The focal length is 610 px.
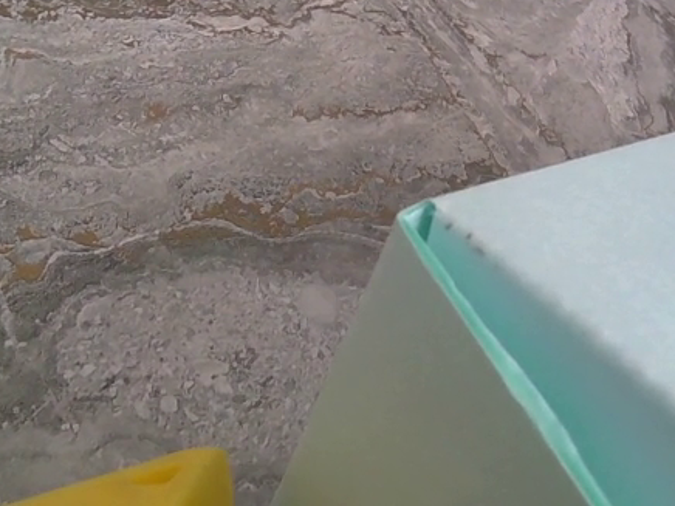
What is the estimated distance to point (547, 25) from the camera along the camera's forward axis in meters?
0.31

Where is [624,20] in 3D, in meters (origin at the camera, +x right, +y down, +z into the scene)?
(0.170, -0.137, 0.349)

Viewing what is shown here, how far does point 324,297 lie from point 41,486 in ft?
0.26

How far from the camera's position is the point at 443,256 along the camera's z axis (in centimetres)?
6.2

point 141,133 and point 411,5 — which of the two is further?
point 411,5

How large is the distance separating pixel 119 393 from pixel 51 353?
17 millimetres

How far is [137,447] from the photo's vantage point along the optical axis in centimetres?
13.1

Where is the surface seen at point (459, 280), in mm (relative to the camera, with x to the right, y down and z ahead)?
(12, 3, 61)

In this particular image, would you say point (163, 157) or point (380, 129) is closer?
point (163, 157)

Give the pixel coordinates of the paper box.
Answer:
(607, 347)

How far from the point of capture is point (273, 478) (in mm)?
138

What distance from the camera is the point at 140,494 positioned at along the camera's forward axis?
0.07m

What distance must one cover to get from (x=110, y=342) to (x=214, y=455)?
0.06 m

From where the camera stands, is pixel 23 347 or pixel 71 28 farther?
pixel 71 28

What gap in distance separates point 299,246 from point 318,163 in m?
0.03

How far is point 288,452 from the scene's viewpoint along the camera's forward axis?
0.14 meters

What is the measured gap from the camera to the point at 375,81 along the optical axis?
22.8 centimetres

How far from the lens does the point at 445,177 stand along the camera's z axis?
0.21 meters
